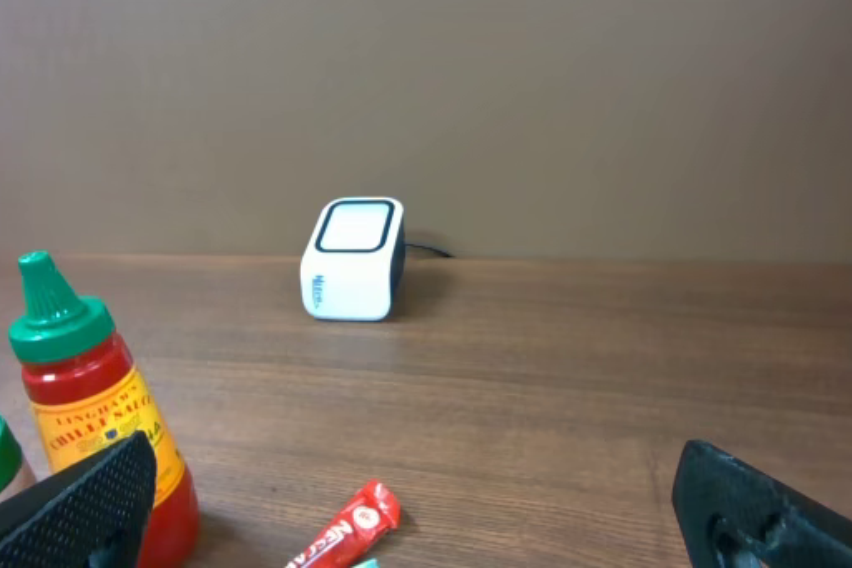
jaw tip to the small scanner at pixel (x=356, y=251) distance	0.434 m
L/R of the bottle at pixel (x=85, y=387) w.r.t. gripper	Left
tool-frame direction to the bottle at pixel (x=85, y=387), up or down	Down
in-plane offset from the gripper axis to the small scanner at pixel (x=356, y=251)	Left: 0.060 m, down: 0.132 m
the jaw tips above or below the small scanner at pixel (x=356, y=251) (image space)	Below
